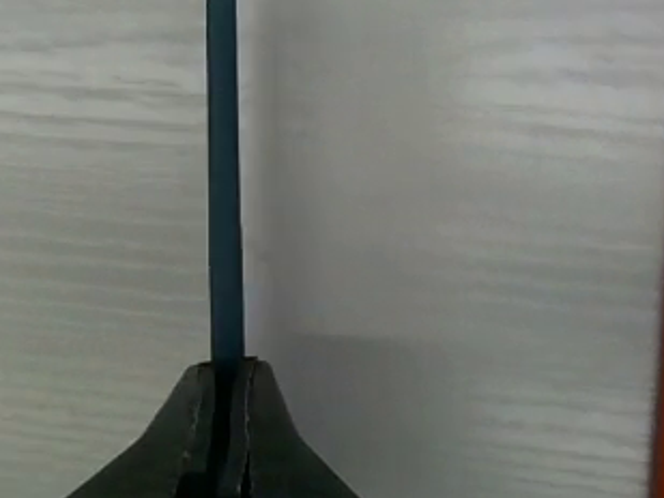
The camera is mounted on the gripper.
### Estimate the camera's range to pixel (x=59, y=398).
Approximately 16.7 centimeters.

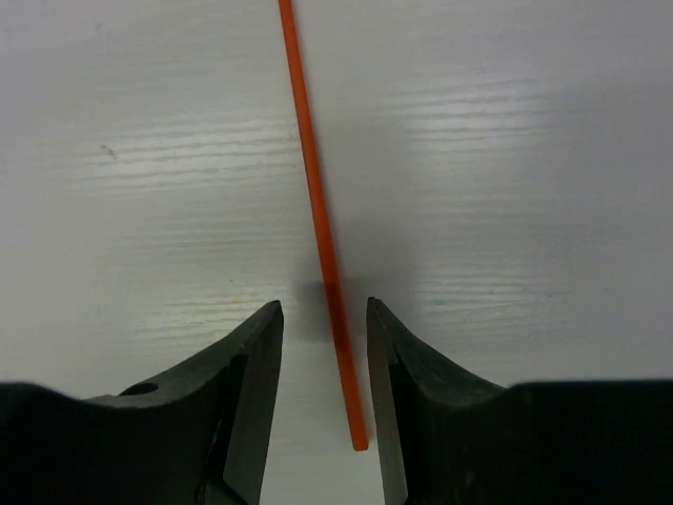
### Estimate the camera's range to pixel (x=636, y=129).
Approximately 14.3 centimeters.

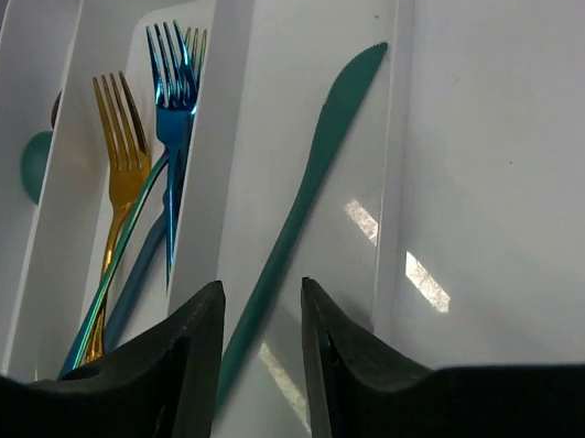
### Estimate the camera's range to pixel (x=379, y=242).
Approximately 16.4 centimeters.

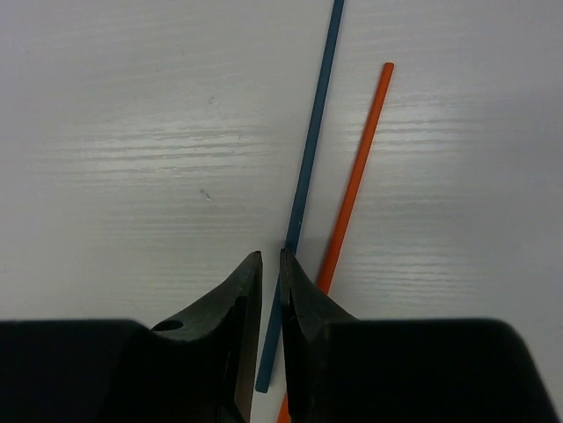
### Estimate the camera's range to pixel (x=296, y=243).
Approximately 16.3 centimeters.

